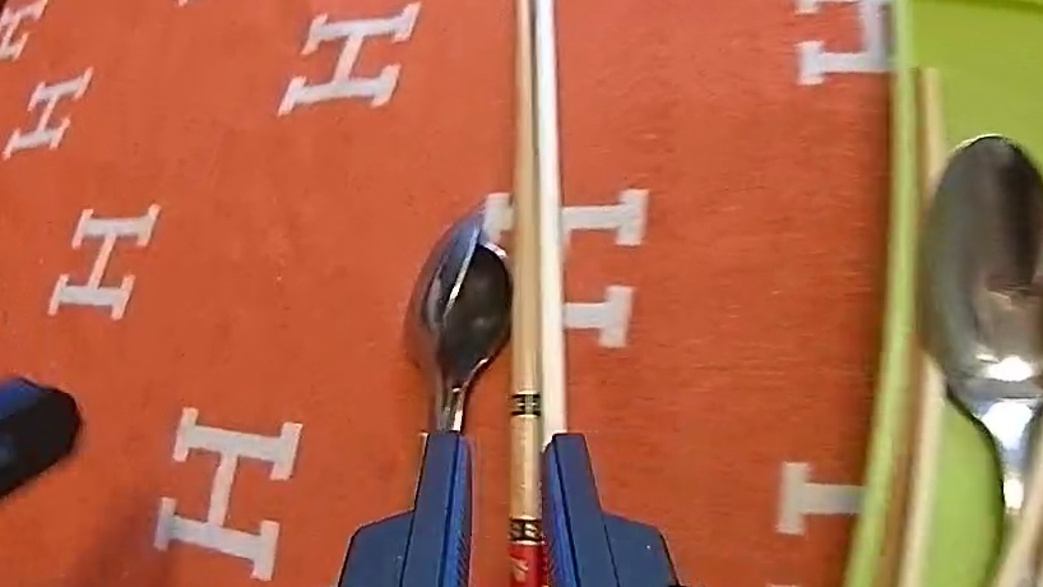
Let me know the depth of the small metal spoon @ <462, 299>. I need it in meters. Digits only.
Answer:
0.200
I'd like the real length of the small metal spoon @ <462, 299>, please. I need it in meters. Digits only.
Answer:
0.046
